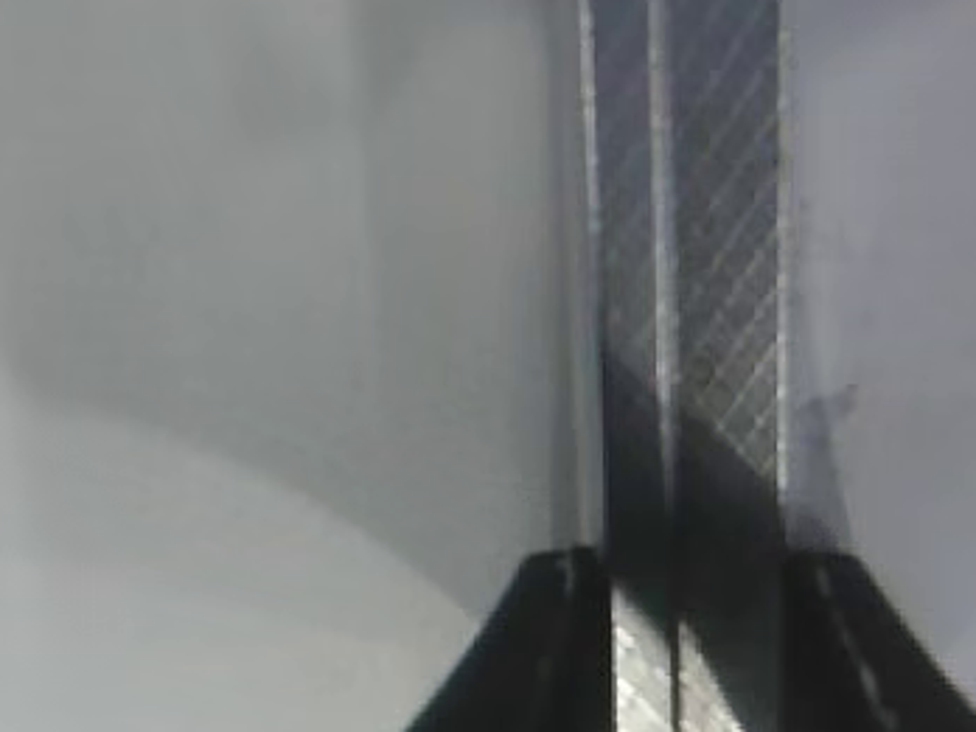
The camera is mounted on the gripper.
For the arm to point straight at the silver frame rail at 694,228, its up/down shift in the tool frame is 36 millimetres up.
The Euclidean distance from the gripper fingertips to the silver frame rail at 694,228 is 37 millimetres.
